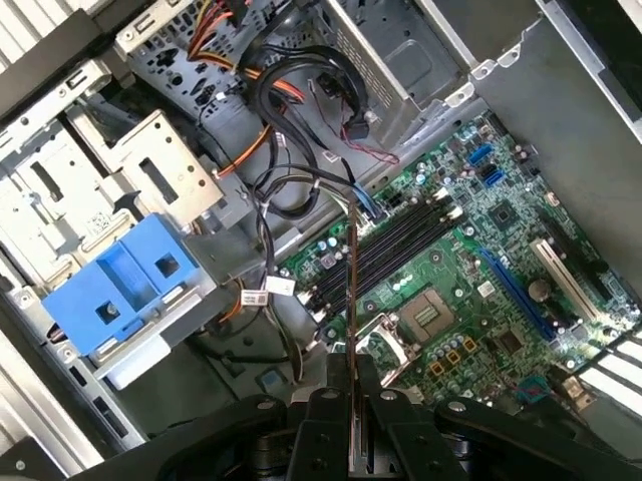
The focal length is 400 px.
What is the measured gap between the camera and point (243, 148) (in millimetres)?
372

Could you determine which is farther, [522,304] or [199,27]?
[522,304]

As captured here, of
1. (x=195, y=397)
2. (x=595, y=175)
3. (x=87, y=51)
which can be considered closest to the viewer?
(x=87, y=51)

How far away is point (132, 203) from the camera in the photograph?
22.0 cm

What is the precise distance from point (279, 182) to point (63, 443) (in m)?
0.35

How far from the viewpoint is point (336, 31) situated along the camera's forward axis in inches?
10.06

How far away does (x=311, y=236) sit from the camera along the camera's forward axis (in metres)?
0.37

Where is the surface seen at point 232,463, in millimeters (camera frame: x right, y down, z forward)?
(-22, 55, 99)

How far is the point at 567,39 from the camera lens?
0.661ft

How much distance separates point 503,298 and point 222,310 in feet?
0.82

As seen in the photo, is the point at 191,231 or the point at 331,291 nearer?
the point at 191,231

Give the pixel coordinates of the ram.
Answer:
[352,281]

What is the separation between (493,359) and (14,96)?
402 mm

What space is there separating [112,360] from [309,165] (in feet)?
0.67

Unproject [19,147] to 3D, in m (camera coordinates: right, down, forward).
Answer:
(-0.169, -0.054, 0.219)

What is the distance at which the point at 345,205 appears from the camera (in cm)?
31.3

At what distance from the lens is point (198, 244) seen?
0.779 ft

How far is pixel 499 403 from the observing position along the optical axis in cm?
36.7
